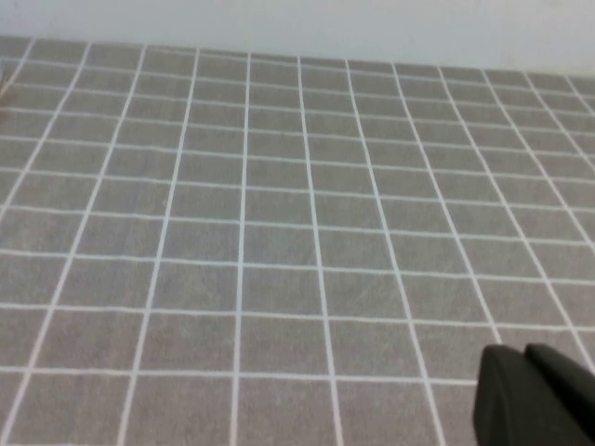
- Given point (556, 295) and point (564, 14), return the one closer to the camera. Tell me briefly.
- Point (556, 295), it seems.
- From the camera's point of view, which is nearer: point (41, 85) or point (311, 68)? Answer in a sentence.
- It's point (41, 85).
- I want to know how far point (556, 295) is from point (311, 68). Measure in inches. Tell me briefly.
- Estimated: 12.6 inches.
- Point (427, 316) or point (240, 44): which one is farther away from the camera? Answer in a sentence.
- I think point (240, 44).
